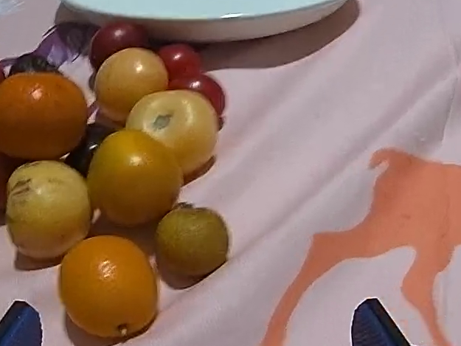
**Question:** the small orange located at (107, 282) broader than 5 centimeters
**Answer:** nope

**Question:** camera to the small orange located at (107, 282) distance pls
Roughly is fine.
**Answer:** 6 inches

